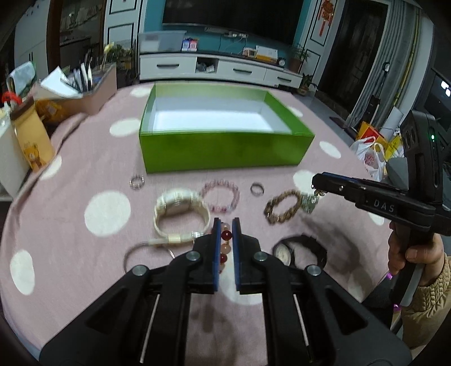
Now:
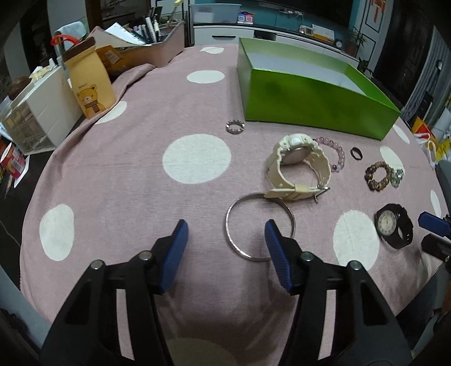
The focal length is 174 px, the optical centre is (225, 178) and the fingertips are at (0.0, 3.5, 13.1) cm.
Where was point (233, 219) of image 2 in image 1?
[130, 263]
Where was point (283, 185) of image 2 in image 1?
[159, 237]
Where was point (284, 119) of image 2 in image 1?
[184, 167]
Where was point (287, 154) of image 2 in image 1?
[167, 209]
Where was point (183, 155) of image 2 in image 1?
[97, 211]
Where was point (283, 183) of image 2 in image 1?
[159, 235]
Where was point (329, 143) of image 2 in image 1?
[225, 185]
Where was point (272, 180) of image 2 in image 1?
[155, 232]
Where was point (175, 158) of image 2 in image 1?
[92, 214]
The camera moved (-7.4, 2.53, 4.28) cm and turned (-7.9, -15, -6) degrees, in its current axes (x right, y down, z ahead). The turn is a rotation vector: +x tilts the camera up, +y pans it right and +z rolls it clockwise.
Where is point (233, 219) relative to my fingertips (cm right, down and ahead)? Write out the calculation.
Match in image 1: (130, 263)
Lens distortion: too large to triangulate
Depth by eye: about 14.3 cm
Right of the camera = (x - centre x) * depth / focal length = (233 - 225) * 14.3 / 174 = 0.7 cm
Down from the camera = (y - centre y) * depth / focal length = (219 - 178) * 14.3 / 174 = 3.4 cm
From the fingertips = (right, down, depth) - fingertips = (0.7, 3.4, 14.3) - (0.0, 3.5, 13.1) = (0.7, -0.1, 1.2) cm
Between the fingers? maybe
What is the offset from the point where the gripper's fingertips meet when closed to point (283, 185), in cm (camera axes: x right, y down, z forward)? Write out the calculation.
Match in image 1: (159, 237)
Lens distortion: too large to triangulate
Depth by eye: about 14.0 cm
Right of the camera: about 4.9 cm
Down from the camera: about 0.6 cm
From the fingertips = (right, down, depth) - fingertips = (4.9, 0.6, 14.0) - (0.0, 3.5, 13.1) = (4.9, -2.9, 0.9) cm
Between the fingers? no
